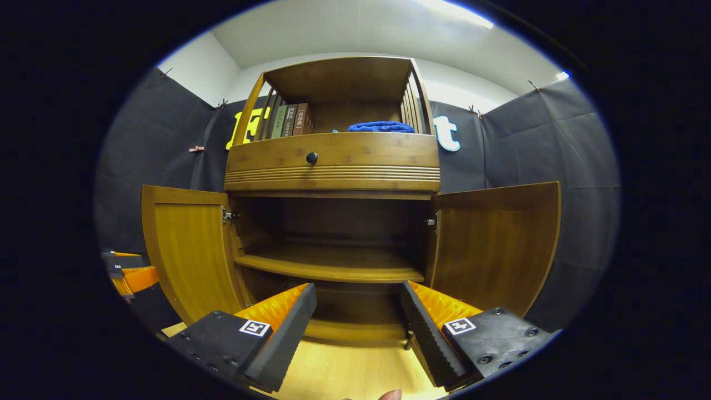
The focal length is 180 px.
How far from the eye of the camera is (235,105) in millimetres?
535

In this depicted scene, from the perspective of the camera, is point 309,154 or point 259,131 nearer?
point 309,154

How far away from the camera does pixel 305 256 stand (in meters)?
0.33

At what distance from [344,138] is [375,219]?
0.29 meters

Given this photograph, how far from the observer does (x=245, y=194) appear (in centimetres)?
24.9

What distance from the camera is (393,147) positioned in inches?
8.77

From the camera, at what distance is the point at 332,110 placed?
1.617 feet

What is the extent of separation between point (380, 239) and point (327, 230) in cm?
14.7

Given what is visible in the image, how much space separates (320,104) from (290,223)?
0.43 meters

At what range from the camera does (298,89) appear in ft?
1.25

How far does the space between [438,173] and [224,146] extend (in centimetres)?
76.8

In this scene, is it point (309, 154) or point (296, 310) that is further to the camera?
point (309, 154)

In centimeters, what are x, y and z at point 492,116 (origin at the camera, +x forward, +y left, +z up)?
(55.2, -64.5, 46.9)

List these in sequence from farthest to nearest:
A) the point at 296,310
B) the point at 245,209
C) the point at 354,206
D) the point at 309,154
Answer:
1. the point at 354,206
2. the point at 245,209
3. the point at 309,154
4. the point at 296,310

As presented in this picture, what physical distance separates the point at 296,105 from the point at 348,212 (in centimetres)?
37.2

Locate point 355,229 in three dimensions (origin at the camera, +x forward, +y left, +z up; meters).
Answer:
(0.476, 0.004, -0.076)

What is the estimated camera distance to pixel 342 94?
16.84 inches

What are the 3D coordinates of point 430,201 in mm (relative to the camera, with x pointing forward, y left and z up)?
(234, -104, 5)

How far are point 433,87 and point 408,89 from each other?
2.041 feet

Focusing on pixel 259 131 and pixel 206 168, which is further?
pixel 206 168

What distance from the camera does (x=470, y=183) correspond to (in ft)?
2.05

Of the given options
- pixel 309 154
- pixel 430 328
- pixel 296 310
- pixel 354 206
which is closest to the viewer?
pixel 430 328

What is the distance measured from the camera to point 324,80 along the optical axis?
35.1 cm
